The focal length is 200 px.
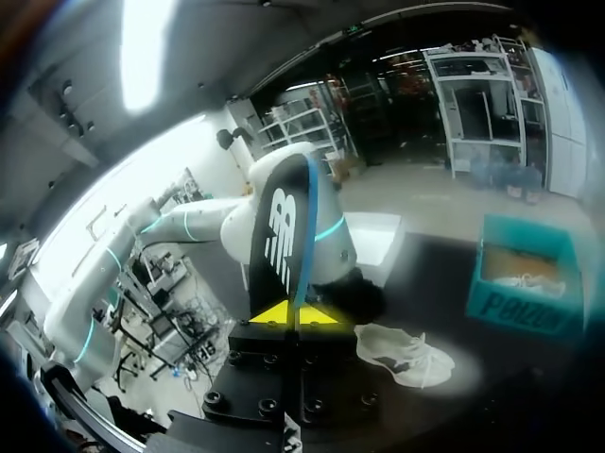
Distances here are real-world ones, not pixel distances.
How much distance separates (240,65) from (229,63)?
0.27 metres

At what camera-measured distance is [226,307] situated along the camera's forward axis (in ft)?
2.77

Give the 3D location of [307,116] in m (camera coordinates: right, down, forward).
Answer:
(0.241, -2.393, 3.755)

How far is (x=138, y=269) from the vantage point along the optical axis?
2.84 metres

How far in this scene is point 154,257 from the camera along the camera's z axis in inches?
131.13

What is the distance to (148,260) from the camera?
3.04 metres

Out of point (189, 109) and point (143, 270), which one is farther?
point (189, 109)

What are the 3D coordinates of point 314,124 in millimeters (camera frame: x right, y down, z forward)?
(379, -2215, 3783)

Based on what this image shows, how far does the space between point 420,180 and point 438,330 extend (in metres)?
2.71

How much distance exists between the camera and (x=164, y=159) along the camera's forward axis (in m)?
3.59

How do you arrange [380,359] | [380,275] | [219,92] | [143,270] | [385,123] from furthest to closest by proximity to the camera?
[219,92] > [385,123] > [143,270] > [380,275] > [380,359]

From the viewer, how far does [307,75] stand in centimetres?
353.0

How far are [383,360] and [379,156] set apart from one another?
4.34 m

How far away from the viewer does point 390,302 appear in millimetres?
541

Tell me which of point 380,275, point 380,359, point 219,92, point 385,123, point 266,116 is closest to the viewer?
point 380,359

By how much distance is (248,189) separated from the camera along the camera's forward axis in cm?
497.7

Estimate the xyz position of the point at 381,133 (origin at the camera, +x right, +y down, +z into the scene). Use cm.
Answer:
(191.8, -215.9, 383.8)

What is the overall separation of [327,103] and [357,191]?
163.4 centimetres

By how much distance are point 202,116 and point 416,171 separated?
4.80m

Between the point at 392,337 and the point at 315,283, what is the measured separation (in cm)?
26.9

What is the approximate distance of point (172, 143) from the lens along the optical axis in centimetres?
364.2

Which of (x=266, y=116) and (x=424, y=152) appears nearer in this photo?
(x=424, y=152)

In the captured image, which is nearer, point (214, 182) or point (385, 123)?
point (385, 123)
